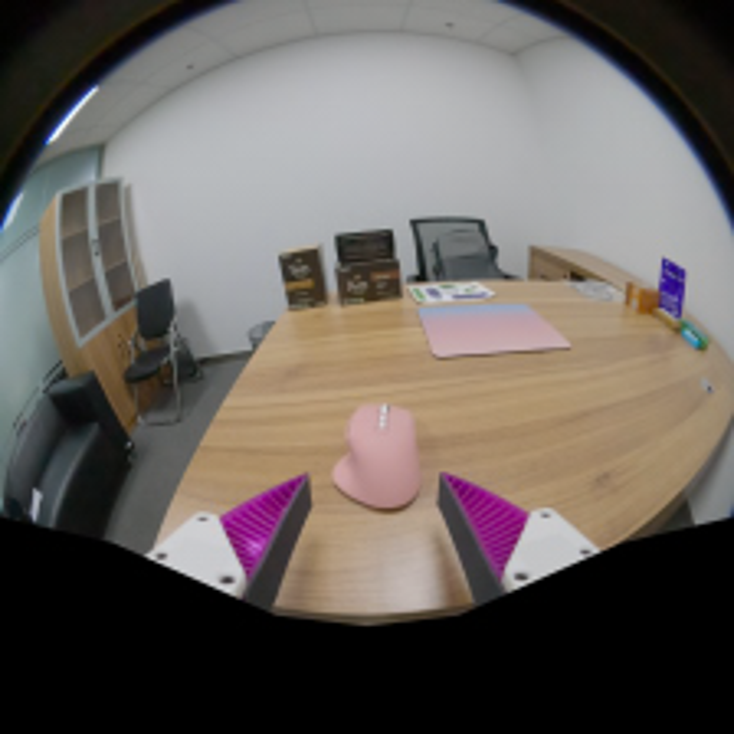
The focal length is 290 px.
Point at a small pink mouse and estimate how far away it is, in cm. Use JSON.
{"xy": [381, 470], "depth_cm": 23.1}
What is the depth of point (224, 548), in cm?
7.3
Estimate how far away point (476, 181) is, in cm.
149.1
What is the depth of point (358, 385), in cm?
39.2
